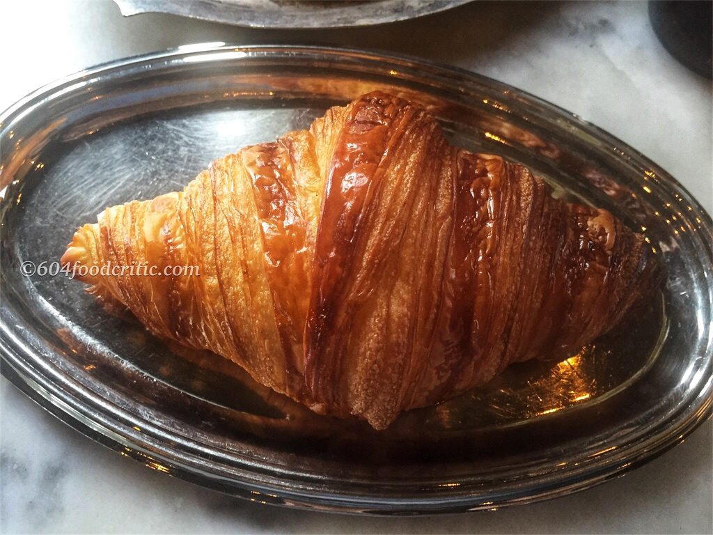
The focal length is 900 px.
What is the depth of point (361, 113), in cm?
25.7
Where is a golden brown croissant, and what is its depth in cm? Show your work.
Location: (370, 264)
Opposite edges: (66, 251), (652, 272)
Span in pixels = √((652 - 66)² + (272 - 251)²) = 586 px
Physical span ≈ 16.5 cm
Depth = focal length · physical span / span in pixels = 900 · 16.5 / 586 = 25.3 cm
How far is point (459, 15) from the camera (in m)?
0.36
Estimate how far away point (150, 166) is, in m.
0.30
